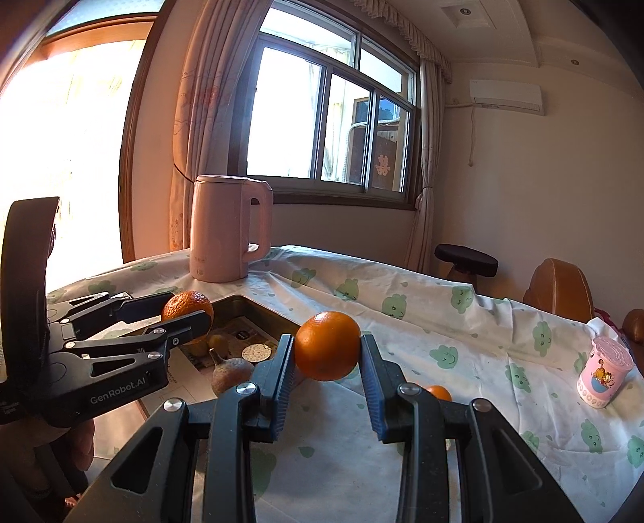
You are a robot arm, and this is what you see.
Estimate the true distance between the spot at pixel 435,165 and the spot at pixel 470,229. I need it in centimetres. Roughly 72.1 cm.
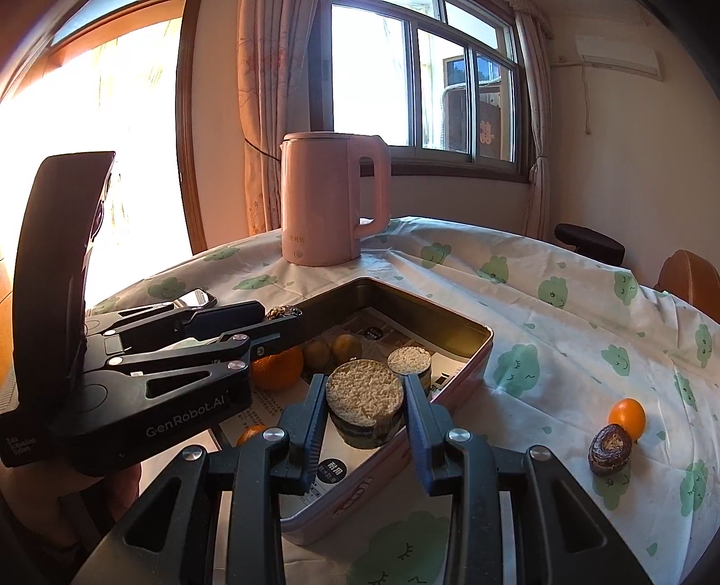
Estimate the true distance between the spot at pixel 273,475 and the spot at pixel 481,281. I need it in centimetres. Roughly 34.9 cm.
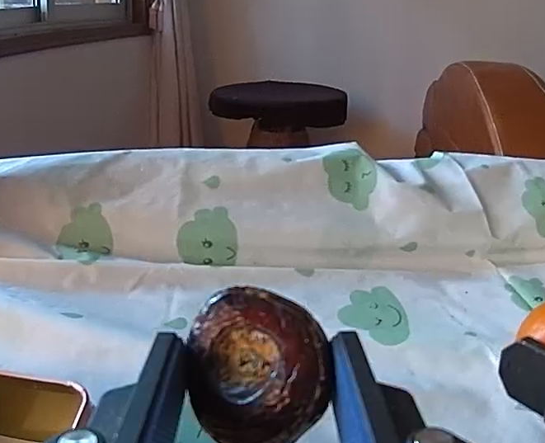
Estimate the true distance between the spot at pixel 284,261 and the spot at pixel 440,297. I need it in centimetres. Roughly 11.4 cm.
